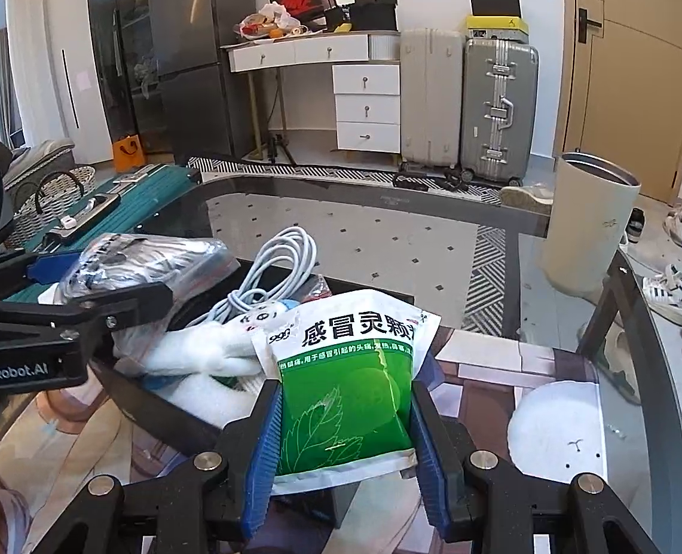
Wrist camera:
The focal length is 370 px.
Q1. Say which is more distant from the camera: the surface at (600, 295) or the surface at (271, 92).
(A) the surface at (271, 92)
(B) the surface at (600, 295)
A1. A

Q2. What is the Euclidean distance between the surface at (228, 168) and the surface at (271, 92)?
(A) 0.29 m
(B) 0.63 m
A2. B

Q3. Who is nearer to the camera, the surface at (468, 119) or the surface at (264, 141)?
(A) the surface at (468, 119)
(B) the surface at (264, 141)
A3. A

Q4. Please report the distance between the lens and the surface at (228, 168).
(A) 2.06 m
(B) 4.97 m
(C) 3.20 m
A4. A

